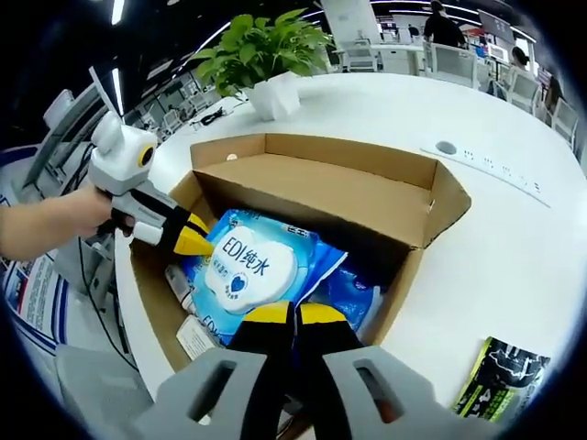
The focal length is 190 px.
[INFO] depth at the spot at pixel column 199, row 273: 18.3 cm
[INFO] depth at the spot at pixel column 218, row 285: 15.5 cm
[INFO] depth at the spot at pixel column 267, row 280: 13.6 cm
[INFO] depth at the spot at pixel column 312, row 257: 13.1 cm
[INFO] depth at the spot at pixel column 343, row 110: 42.6 cm
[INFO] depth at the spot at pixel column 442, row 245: 16.1 cm
